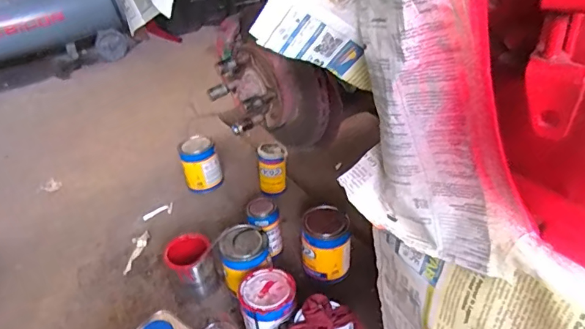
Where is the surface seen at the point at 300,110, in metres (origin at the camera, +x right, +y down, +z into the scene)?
(0.012, -0.082, 0.722)

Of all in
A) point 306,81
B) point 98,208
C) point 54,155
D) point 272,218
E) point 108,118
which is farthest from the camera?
point 108,118

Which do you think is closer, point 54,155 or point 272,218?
point 272,218

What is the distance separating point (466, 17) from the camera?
285 mm

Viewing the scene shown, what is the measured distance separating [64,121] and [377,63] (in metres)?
1.698

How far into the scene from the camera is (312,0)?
37.7cm

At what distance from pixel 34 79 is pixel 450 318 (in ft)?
8.147

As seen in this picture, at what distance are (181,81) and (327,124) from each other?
4.444 ft

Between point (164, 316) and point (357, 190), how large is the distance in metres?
0.403

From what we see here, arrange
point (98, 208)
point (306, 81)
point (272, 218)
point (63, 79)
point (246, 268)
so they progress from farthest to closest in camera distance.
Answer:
point (63, 79), point (98, 208), point (272, 218), point (246, 268), point (306, 81)

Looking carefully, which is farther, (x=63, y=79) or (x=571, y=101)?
(x=63, y=79)

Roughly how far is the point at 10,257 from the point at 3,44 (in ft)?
4.460

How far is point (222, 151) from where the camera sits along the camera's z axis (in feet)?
5.104

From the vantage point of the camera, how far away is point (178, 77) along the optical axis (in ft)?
6.490

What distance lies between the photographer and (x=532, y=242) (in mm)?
336

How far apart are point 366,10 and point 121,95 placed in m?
1.763

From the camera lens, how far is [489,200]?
34.8cm

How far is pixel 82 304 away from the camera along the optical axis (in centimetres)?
106.7

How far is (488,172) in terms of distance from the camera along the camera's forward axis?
1.108ft

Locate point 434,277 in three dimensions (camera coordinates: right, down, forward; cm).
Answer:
(12.0, 9.6, 40.8)

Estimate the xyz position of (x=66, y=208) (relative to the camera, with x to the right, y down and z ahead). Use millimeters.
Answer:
(-655, 127, 1354)

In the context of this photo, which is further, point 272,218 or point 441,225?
point 272,218

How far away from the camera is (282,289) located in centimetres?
87.1
